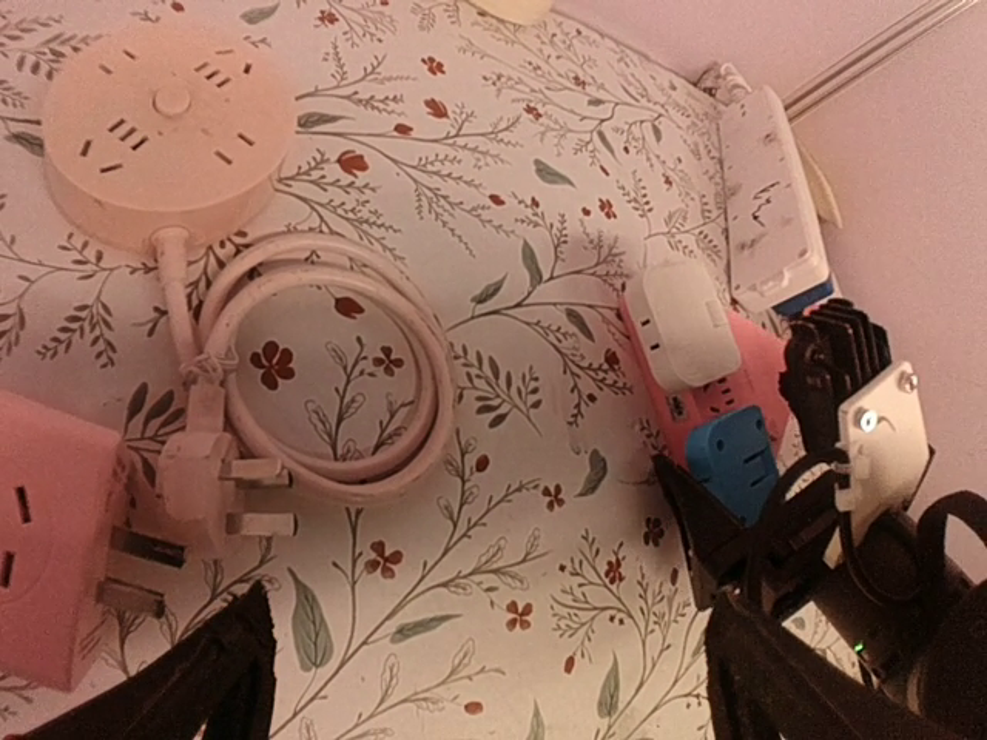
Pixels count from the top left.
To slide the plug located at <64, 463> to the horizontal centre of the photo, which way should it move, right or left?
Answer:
Right
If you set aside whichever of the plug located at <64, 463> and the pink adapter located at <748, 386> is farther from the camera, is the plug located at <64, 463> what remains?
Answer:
Yes
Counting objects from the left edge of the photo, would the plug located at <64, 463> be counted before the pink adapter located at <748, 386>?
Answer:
Yes
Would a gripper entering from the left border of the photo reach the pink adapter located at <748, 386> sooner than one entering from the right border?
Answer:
No
